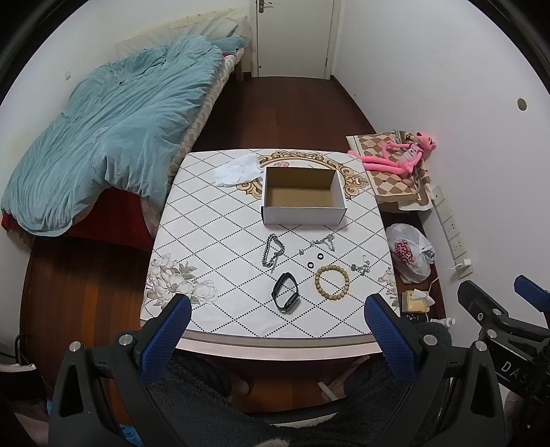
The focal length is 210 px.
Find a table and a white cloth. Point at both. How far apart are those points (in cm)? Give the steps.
Table: at (212, 240), depth ≈ 46.5 cm
White cloth: at (237, 170), depth ≈ 56.1 cm
Gap in the image plane ≈ 19.4 cm
Depth gap = 56.1 - 46.5 = 9.6 cm
Total distance = sqrt(gap in the image plane^2 + depth gap^2) = sqrt(19.4^2 + 9.6^2) = 21.6 cm
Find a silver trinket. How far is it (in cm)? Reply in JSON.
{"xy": [360, 268], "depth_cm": 43.9}
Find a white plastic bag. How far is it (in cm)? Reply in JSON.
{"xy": [408, 254], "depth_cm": 74.2}
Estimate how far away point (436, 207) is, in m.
0.801
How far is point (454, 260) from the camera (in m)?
0.673
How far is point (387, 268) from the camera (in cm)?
43.7
